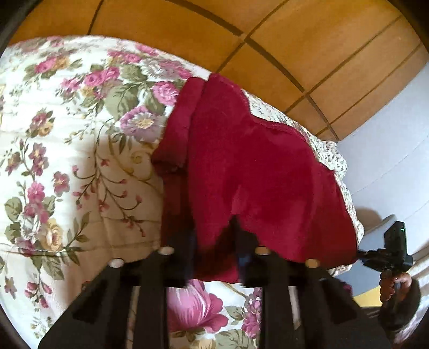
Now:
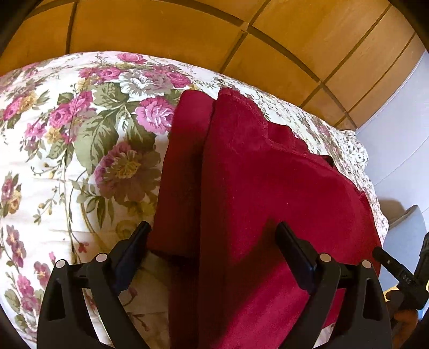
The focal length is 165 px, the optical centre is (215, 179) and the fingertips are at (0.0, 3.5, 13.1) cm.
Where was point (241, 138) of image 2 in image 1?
[223, 107]
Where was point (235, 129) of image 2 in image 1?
[219, 101]
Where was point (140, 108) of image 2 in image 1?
[156, 86]
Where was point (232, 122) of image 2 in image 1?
[217, 95]
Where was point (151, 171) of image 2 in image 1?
[161, 127]
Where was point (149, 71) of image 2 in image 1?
[162, 62]
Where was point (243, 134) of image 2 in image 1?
[224, 104]
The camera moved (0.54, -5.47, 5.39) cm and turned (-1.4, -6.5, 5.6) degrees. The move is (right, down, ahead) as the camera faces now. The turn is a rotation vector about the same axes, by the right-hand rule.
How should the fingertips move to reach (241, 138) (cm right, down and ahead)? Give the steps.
Match in image 1: (223, 107)
Lens distortion: too large to triangulate
Depth ~ 13.8 cm
Right of the camera = (x - centre x) * depth / focal length = (241 - 215) * 13.8 / 165 = 2.2 cm
Down from the camera = (y - centre y) * depth / focal length = (138 - 179) * 13.8 / 165 = -3.4 cm
From the fingertips = (right, down, depth) - fingertips = (2.2, -3.4, 13.8) - (0.0, 3.5, 13.1) = (2.2, -6.9, 0.7) cm
If I closed now, would that point be between the fingertips? no
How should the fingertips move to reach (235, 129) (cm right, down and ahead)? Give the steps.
Match in image 1: (219, 101)
Lens distortion: too large to triangulate
Depth ~ 13.6 cm
Right of the camera = (x - centre x) * depth / focal length = (235 - 215) * 13.6 / 165 = 1.6 cm
Down from the camera = (y - centre y) * depth / focal length = (129 - 179) * 13.6 / 165 = -4.1 cm
From the fingertips = (right, down, depth) - fingertips = (1.6, -4.1, 13.6) - (0.0, 3.5, 13.1) = (1.6, -7.6, 0.5) cm
If I closed now, would that point be between the fingertips? no
